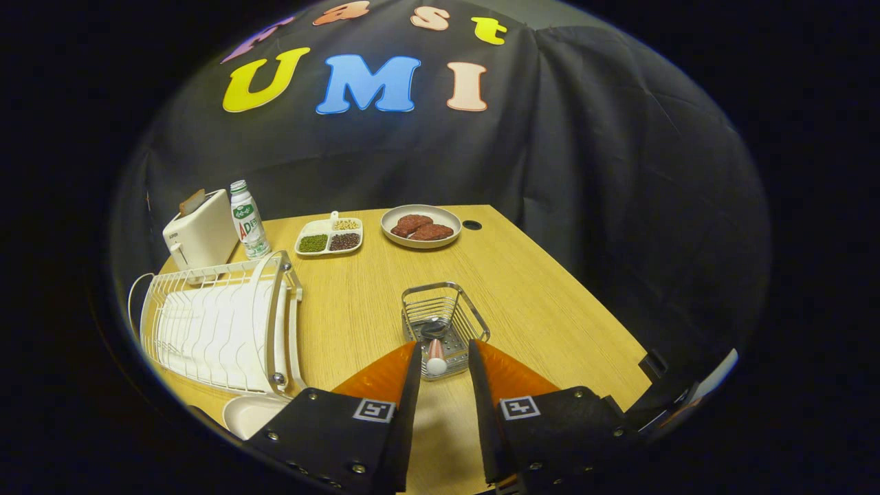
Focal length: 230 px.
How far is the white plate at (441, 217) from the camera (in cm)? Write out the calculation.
Actual size ≈ 18.7 cm
Edge pixels: (381, 226), (460, 226)
Size in pixels = 460 − 381 = 79 px
Distance = focal length × actual size / size in pixels = 230 × 18.7 / 79 = 54.4 cm
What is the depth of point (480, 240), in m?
0.524
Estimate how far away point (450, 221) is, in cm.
54.8
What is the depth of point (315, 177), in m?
0.605
